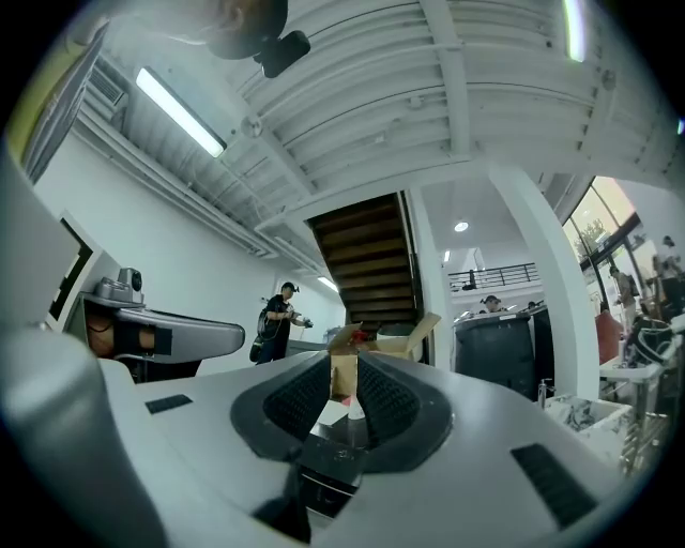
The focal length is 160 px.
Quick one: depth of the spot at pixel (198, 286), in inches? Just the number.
75.7
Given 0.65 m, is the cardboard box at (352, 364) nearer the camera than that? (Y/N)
N
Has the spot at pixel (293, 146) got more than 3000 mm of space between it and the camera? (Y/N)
N
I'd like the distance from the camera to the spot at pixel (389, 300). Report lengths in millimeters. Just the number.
2690
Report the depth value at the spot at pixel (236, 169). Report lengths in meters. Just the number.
1.545
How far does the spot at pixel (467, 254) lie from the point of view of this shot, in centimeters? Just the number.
583.7
